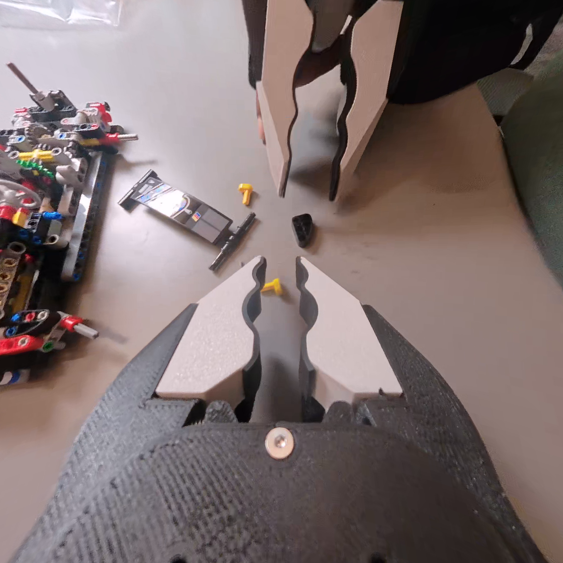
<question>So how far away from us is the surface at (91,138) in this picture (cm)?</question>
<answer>~19.4 cm</answer>
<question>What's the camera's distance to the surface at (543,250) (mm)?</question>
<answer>~173 mm</answer>
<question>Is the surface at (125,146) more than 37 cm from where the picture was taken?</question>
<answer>no</answer>
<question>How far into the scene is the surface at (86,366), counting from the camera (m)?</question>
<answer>~0.152 m</answer>
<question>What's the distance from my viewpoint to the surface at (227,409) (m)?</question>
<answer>~0.059 m</answer>
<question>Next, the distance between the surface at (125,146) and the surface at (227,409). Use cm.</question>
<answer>~25.7 cm</answer>
